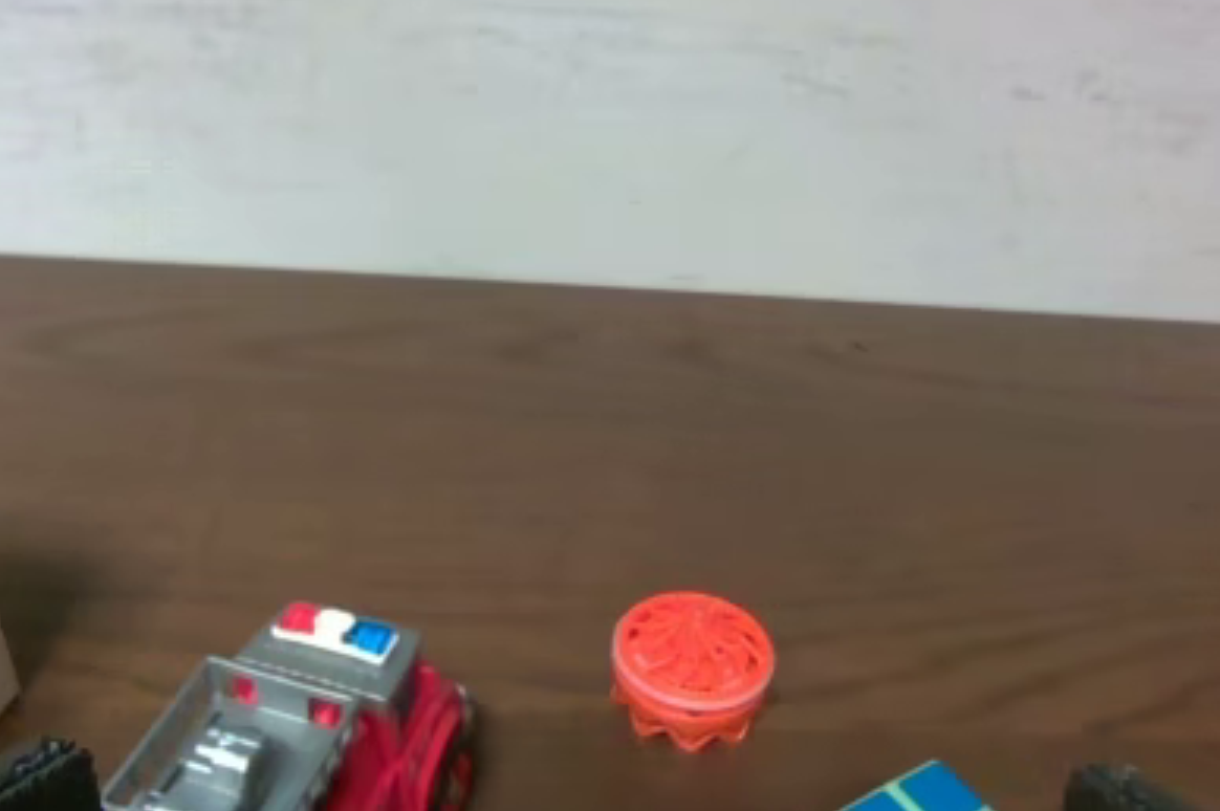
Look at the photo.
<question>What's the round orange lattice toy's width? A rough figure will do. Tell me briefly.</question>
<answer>About 49 mm across.</answer>
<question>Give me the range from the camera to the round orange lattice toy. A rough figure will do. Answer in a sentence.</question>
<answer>That's 323 mm.</answer>
